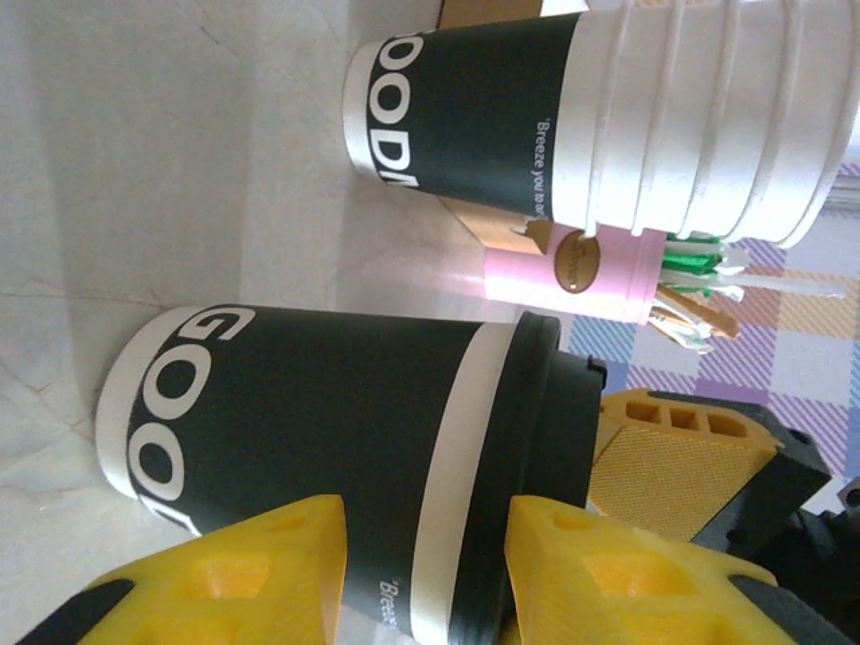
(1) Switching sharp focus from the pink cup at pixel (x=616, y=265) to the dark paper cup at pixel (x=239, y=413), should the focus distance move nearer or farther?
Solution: Nearer.
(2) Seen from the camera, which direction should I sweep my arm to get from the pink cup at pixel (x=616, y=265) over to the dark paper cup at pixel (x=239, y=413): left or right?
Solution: Left.
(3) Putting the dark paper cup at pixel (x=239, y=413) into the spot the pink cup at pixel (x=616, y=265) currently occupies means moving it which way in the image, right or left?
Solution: Right.
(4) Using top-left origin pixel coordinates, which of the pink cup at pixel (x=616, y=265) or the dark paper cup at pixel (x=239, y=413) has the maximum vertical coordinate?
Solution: The dark paper cup.
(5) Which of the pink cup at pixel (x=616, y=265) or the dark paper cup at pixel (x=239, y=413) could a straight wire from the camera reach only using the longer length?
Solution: The pink cup.
